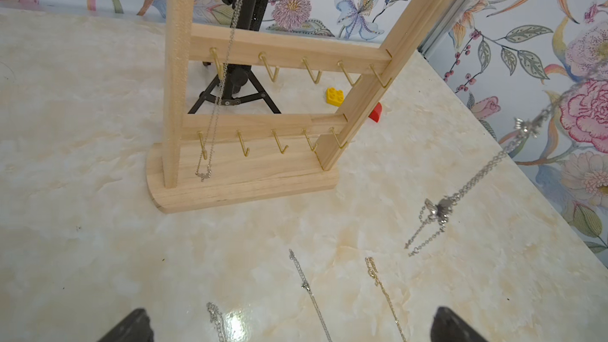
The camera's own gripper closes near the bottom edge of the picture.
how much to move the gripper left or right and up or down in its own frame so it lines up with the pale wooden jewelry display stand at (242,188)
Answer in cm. left 6.2, down 9.6
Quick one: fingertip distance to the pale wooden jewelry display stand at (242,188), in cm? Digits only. 26.2
